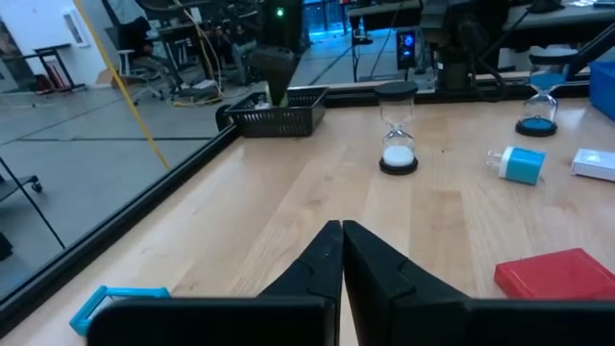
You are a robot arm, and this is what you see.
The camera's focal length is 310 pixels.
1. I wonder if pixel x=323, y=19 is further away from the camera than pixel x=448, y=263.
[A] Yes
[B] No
A
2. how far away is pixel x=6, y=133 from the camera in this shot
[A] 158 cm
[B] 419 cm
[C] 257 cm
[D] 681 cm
B
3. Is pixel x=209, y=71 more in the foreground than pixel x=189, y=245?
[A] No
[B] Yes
A
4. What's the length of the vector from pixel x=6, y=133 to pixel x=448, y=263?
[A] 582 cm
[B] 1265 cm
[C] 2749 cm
A
